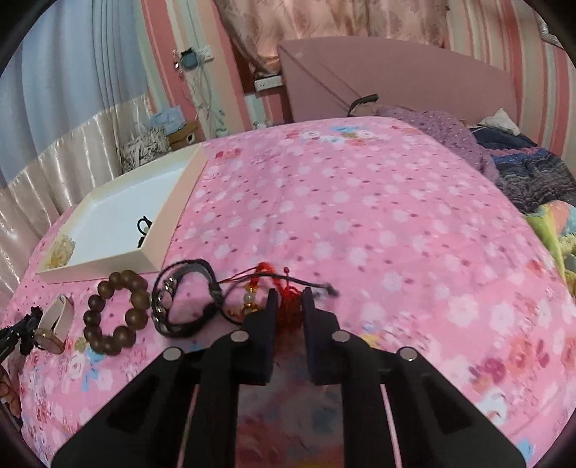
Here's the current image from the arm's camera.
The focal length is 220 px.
1. Given pixel 278,370 and pixel 362,177, return the one farther from the camera.
Pixel 362,177.
2. How far back from the lens is pixel 290,140? No need to be exact.
322mm.
3. What is the depth value of pixel 196,112? No need to be exact.
1041mm.
4. What's the distance to pixel 271,392 from the camera position? No need to be exact.
103mm.
